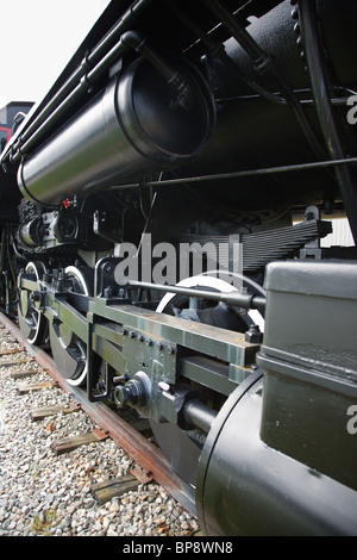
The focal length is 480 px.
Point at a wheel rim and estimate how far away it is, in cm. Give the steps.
Pixel: (171, 430)
Endpoints: (176, 471), (214, 278)
Size in pixels = √((214 - 176)² + (471 - 278)²) = 197 px
True size ≈ 121.4 cm
Distance from the camera = focal length × true size / size in pixels = 480 × 121.4 / 197 = 295.8 cm
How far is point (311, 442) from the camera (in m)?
1.59
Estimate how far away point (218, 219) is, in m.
3.56
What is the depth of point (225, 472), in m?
1.80
